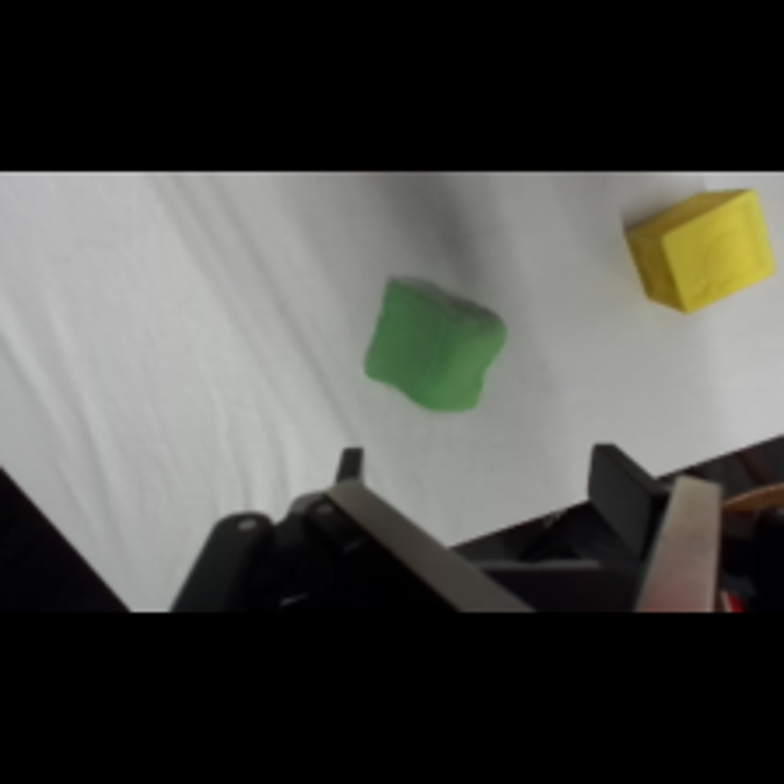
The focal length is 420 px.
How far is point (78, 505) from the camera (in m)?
0.425
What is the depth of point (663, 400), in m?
0.354
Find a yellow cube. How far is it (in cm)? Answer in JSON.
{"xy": [705, 250], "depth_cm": 26.3}
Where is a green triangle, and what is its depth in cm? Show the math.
Location: (432, 344)
Edges: (380, 322), (485, 371)
Apparent size = √((485 - 380)² + (371 - 322)²) = 116 px
True size ≈ 8.8 cm
Distance from the camera = focal length · true size / apparent size = 420 · 8.8 / 116 = 31.9 cm
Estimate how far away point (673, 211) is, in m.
0.292
